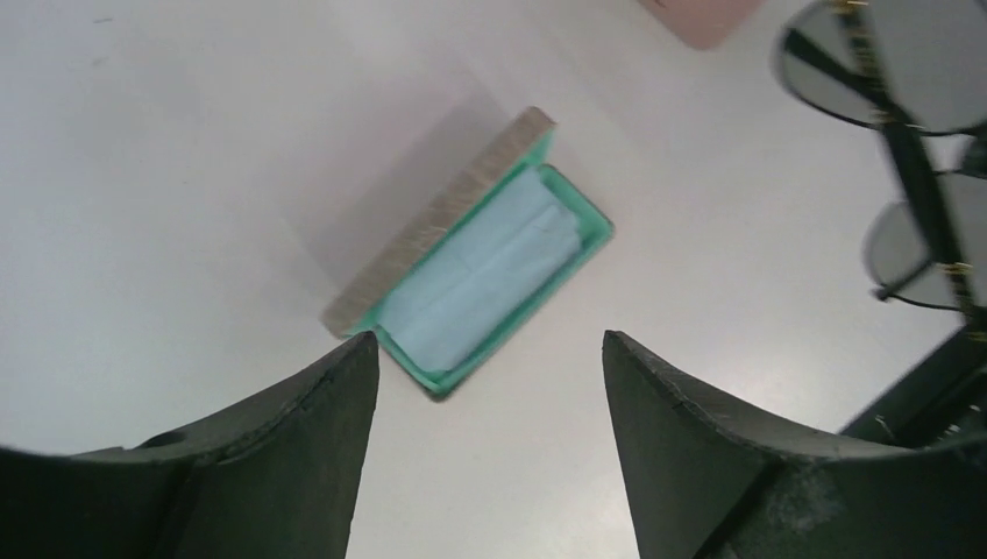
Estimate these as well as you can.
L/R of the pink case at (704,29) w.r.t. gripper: Right
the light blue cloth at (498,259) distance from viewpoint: 34 cm
